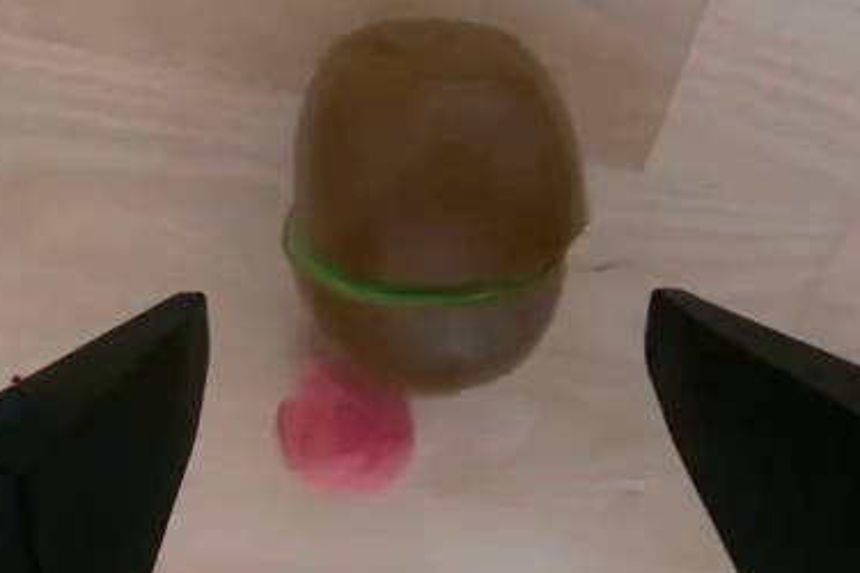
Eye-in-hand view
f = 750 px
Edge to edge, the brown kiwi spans 4.7 cm.
